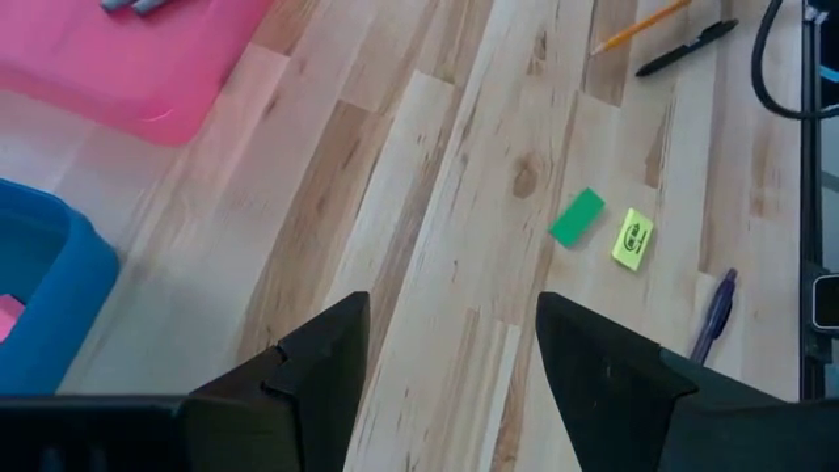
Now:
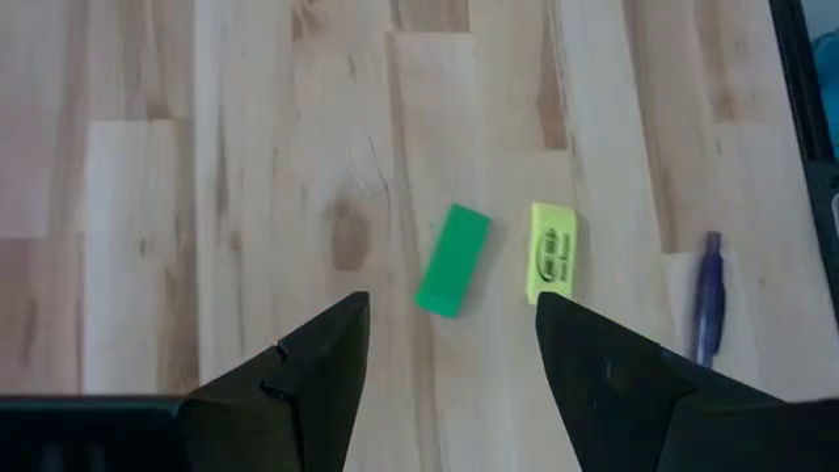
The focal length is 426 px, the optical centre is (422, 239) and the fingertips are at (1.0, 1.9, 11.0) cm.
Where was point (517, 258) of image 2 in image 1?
[612, 232]
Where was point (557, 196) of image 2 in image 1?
[645, 210]
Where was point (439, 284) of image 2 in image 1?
[565, 227]
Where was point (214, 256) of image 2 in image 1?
[452, 159]
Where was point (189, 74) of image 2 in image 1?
[469, 68]
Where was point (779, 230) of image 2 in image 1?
[775, 289]
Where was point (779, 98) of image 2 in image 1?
[793, 215]
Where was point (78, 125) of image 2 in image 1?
[408, 69]
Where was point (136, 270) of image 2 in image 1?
[412, 149]
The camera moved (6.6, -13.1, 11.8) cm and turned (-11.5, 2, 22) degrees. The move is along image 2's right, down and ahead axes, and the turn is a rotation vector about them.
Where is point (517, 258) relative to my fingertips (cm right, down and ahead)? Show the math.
Same point in image 1: (612, 232)
Lens distortion: small
With the camera's turn undone = (612, 232) rotated by (11.5, -2, -22) degrees = (569, 77)
Shift in y = 77 - 258 = -181 px
Pixels from centre = 77 - 239 = -162 px
Depth = (focal length * move down - pixels from centre * move ahead) / shift = (426 * (-13.1) - (-162) * 11.8) / (-181) = (-5580.6 - (-1911.6)) / (-181) = -3669 / (-181) = 20.3 cm
Right of the camera = (x - centre x) * depth / focal length = (517 - 422) * 20.3 / 426 = 4.5 cm
Down from the camera = (y - centre y) * depth / focal length = (258 - 239) * 20.3 / 426 = 0.9 cm
Offset = (right, down, depth) - fingertips = (4.5, 0.9, 20.3) - (1.0, 1.9, 11.0) = (3.5, -1.0, 9.3) cm
Between the fingers? no
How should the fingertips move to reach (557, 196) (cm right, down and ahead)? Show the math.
Same point in image 1: (645, 210)
Lens distortion: small
With the camera's turn undone = (645, 210) rotated by (11.5, -2, -22) degrees = (594, 42)
Shift in y = 42 - 196 = -154 px
Pixels from centre = 42 - 239 = -197 px
Depth = (focal length * move down - pixels from centre * move ahead) / shift = (426 * (-13.1) - (-197) * 11.8) / (-154) = (-5580.6 - (-2324.6)) / (-154) = -3256 / (-154) = 21.1 cm
Right of the camera = (x - centre x) * depth / focal length = (557 - 422) * 21.1 / 426 = 6.7 cm
Down from the camera = (y - centre y) * depth / focal length = (196 - 239) * 21.1 / 426 = -2.1 cm
Offset = (right, down, depth) - fingertips = (6.7, -2.1, 21.1) - (1.0, 1.9, 11.0) = (5.7, -4.0, 10.1) cm
Between the fingers? no
